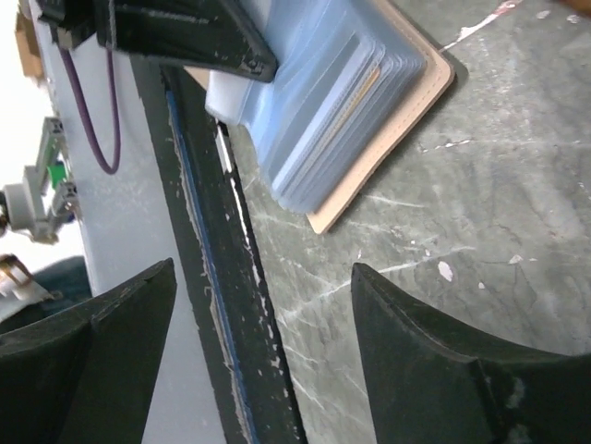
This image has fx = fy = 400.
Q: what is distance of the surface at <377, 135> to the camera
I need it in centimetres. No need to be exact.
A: The z-distance from the camera to the surface at <377, 135> is 18 cm.
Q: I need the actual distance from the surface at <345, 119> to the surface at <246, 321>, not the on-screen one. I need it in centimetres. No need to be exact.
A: The surface at <345, 119> and the surface at <246, 321> are 19 cm apart.
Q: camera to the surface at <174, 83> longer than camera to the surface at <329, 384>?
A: Yes
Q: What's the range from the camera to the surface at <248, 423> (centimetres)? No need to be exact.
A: The surface at <248, 423> lies at roughly 32 cm from the camera.
